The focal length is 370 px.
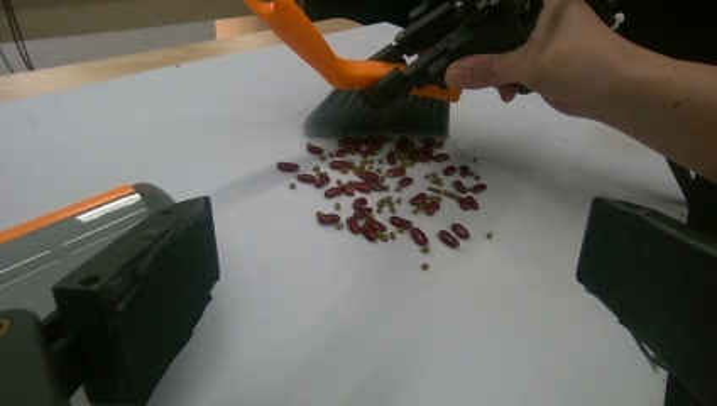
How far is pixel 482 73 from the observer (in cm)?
25.1

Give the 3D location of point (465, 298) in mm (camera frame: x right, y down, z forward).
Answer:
(66, 58, 224)

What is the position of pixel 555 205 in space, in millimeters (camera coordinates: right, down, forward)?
(168, 2, 312)

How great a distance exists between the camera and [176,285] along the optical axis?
0.072 m

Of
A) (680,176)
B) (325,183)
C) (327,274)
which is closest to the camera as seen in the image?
(327,274)

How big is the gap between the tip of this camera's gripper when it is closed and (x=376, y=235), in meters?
0.140

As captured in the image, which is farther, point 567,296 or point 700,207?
point 700,207

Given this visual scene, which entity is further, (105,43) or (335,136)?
(105,43)

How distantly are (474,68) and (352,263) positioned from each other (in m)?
0.155

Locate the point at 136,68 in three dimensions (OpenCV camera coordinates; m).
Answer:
(-0.262, -0.158, 0.428)

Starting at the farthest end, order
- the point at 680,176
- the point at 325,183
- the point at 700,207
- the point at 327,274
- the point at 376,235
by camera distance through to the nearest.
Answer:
the point at 680,176 → the point at 700,207 → the point at 325,183 → the point at 376,235 → the point at 327,274

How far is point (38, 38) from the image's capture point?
117.9cm

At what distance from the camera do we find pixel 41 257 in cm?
19.7

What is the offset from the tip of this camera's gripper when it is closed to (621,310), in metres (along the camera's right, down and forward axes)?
(0.047, 0.021, -0.033)

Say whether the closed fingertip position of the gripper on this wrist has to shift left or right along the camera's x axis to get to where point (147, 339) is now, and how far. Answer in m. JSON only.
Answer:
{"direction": "left", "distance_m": 0.047}

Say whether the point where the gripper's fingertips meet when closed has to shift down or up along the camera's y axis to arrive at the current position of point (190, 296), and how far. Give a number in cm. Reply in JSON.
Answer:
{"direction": "down", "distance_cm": 1.8}

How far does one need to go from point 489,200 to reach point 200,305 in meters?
0.267

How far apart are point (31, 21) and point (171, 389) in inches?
59.43

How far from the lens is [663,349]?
6.9 centimetres

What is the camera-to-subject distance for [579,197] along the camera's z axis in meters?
0.327

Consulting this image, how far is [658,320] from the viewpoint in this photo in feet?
0.231

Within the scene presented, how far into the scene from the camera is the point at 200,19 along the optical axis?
5.005 ft

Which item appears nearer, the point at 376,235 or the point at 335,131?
the point at 376,235

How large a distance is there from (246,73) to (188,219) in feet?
1.278

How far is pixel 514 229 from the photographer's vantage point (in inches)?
11.04

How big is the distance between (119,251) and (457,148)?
333mm

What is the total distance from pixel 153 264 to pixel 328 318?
147 mm
